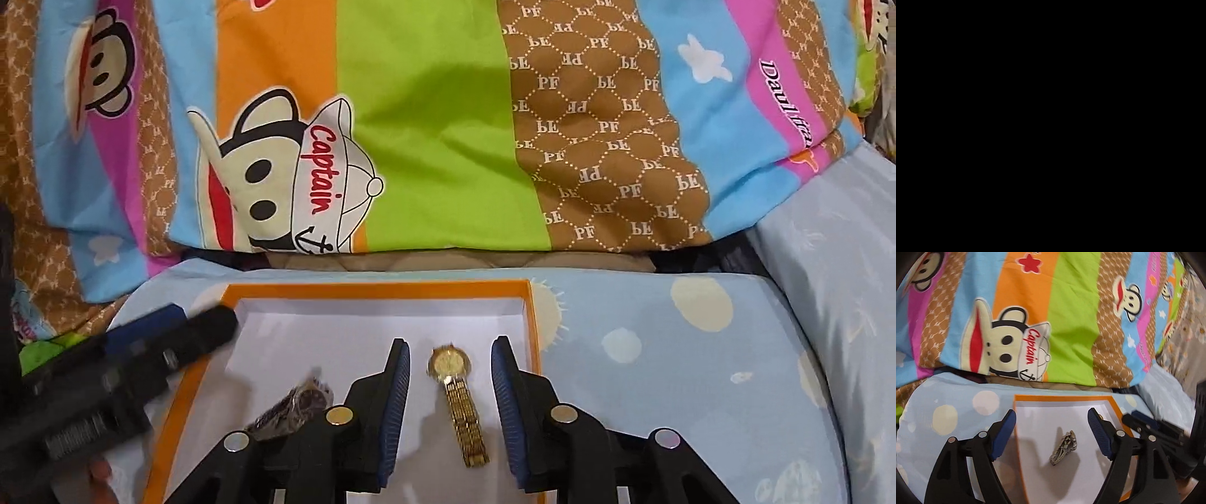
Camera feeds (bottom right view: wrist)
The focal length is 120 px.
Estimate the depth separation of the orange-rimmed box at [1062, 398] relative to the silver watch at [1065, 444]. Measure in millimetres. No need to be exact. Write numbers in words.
sixty millimetres
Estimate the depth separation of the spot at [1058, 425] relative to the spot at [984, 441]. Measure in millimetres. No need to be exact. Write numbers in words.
one hundred twenty millimetres
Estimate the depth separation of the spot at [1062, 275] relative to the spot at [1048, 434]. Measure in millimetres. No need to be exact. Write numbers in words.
sixty-three millimetres
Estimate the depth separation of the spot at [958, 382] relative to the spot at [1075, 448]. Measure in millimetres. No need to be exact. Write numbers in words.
forty-four millimetres
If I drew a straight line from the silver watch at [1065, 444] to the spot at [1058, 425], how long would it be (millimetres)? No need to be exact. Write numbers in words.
thirty-five millimetres
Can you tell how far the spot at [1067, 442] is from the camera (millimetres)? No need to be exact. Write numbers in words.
one hundred fifty-eight millimetres
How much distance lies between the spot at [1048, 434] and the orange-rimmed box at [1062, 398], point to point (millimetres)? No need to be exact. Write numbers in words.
seventy-four millimetres
